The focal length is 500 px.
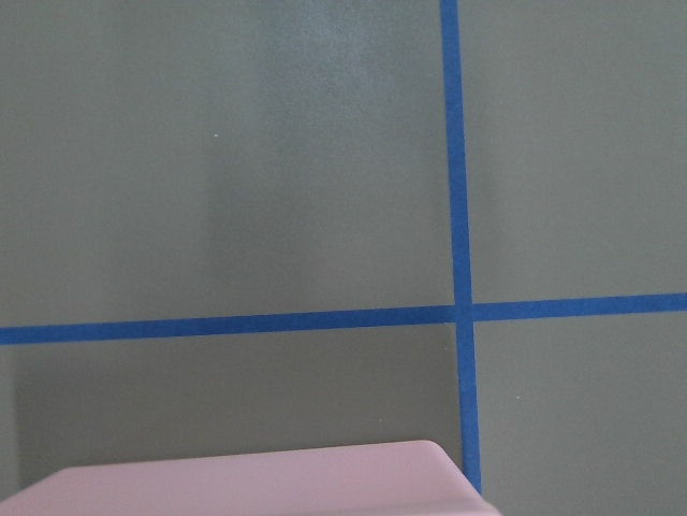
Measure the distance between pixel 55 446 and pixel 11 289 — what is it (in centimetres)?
9.4

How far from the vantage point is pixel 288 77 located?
0.29m

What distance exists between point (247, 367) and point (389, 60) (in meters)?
0.19

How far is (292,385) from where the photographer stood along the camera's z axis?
0.28m

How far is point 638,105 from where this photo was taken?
0.925ft

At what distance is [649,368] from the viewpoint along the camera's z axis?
11.07 inches

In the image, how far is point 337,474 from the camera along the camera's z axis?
236 mm

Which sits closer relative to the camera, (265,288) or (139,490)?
(139,490)

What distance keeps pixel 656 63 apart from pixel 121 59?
307 mm

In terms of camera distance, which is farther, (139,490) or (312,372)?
(312,372)

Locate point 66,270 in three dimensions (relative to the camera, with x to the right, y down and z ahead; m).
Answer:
(-0.161, 0.008, 0.286)

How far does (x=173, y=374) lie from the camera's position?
0.28m

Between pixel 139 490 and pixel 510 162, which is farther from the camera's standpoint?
pixel 510 162

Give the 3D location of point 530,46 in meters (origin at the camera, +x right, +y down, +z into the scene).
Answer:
(0.106, -0.120, 0.283)

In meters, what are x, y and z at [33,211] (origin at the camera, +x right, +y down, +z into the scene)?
(-0.180, -0.026, 0.287)

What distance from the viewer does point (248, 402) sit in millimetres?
284

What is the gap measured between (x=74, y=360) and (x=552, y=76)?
31.8 centimetres

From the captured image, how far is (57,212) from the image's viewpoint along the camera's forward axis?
0.941 feet

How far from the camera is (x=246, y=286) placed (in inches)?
11.21

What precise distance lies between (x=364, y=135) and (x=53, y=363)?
22.2cm

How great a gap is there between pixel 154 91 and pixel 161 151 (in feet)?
0.11
